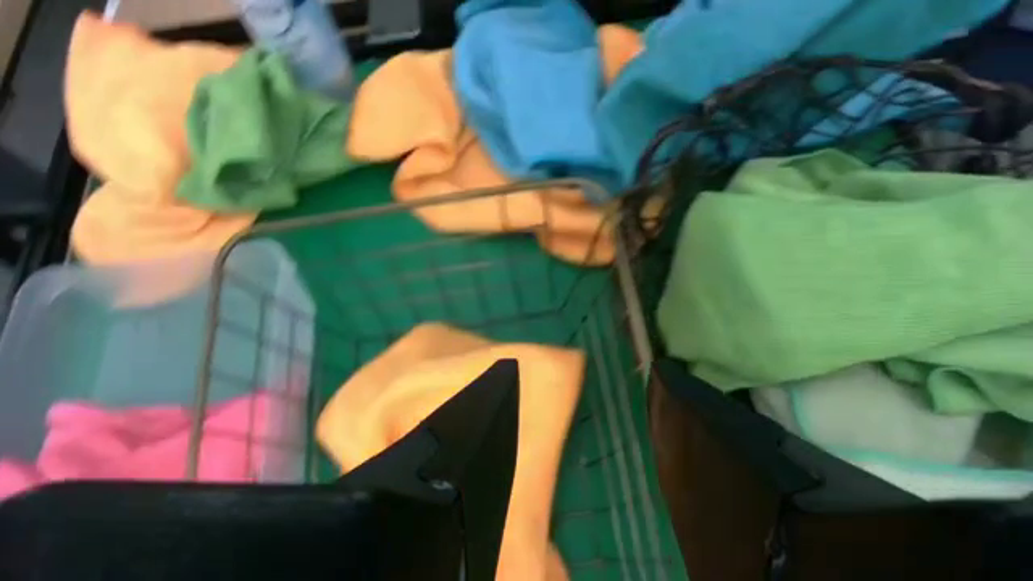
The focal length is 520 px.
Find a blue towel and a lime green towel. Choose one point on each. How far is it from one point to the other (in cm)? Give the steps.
Blue towel: pixel (525, 55), depth ≈ 43.0 cm
Lime green towel: pixel (267, 129), depth ≈ 37.6 cm
Offset in the image plane ≈ 20.3 cm
Depth offset = 43.0 − 37.6 = 5.4 cm
Straight-line distance = √(offset in the image plane² + depth offset²) = √(20.3² + 5.4²) = 21.0 cm
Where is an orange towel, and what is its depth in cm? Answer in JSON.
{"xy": [407, 381], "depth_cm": 29.1}
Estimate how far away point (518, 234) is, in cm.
42.1
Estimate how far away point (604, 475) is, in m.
0.341
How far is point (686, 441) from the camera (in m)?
0.082
